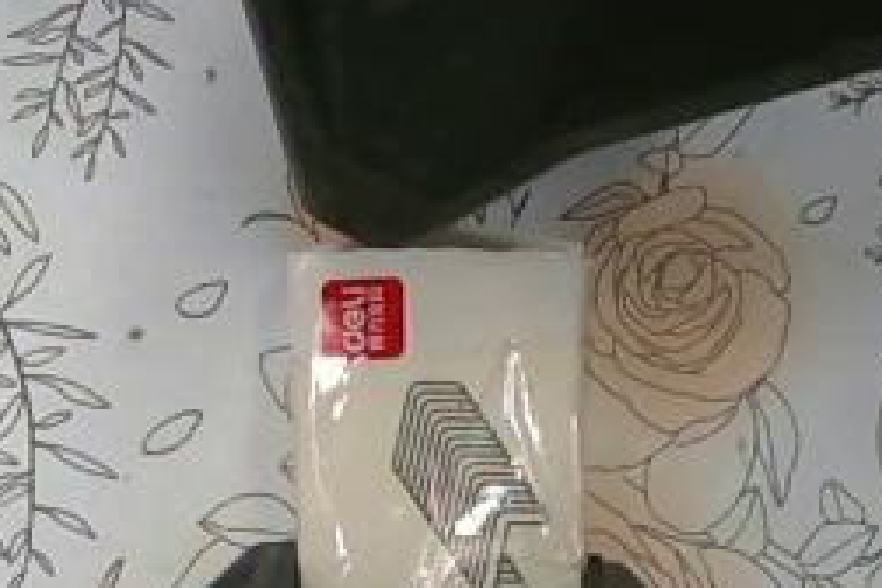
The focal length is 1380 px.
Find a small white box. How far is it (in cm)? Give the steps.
Position in the image: (439, 358)
Endpoints: (300, 522), (580, 520)
Size in pixels = √((580 − 300)² + (522 − 520)²) = 280 px
True size ≈ 2.7 cm
Depth = focal length × true size / size in pixels = 1380 × 2.7 / 280 = 13.3 cm
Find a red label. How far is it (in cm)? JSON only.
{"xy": [362, 313], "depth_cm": 13.8}
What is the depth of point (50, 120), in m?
0.16
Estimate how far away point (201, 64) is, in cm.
15.9
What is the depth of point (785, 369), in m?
0.16
